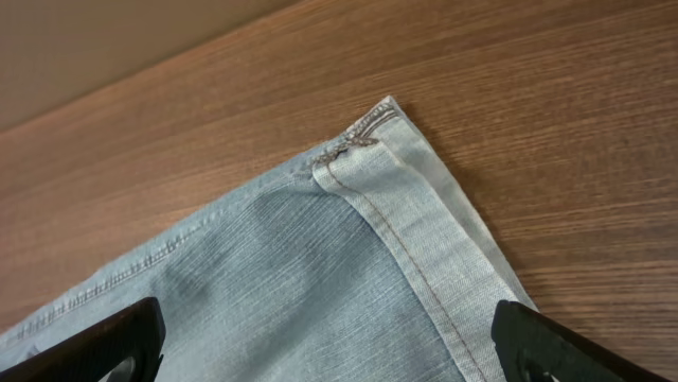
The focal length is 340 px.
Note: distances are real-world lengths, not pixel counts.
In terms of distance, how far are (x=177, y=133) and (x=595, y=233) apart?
11.39 inches

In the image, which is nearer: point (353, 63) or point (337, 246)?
point (337, 246)

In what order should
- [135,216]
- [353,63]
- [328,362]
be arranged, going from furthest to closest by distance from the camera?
[135,216]
[353,63]
[328,362]

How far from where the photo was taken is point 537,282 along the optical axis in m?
0.150

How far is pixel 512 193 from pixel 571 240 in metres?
0.032

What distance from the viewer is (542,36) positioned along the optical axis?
0.623ft

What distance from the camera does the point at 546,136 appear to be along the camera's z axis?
171 millimetres

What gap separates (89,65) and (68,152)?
0.090m

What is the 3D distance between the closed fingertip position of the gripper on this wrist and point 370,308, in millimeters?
85

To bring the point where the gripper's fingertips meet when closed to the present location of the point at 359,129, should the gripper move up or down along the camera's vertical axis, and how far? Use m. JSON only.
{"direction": "up", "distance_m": 0.070}

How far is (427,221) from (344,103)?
0.102 metres

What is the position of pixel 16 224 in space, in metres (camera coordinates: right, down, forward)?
(-0.314, 0.034, 0.335)

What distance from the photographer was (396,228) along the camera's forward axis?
0.171 meters

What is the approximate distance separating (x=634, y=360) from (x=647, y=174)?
0.077 meters

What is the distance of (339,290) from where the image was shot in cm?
17.9

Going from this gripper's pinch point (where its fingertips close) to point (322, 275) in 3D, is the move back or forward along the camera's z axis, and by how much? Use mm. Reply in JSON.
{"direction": "forward", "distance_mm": 82}

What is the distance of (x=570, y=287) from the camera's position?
145 millimetres

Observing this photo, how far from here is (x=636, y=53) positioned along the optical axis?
0.168 meters

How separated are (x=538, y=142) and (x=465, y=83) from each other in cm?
5.4

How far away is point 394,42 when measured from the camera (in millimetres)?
229

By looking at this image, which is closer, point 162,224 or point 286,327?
point 286,327

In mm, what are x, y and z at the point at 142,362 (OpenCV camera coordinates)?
(-48, 43, 84)

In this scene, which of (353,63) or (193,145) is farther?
(193,145)

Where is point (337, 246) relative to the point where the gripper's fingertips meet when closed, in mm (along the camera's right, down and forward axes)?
(1, -6, 81)

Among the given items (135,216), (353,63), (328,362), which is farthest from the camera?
(135,216)

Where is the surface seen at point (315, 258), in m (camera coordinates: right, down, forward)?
(-0.011, 0.035, 0.177)

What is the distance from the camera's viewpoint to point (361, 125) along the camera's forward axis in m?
0.201
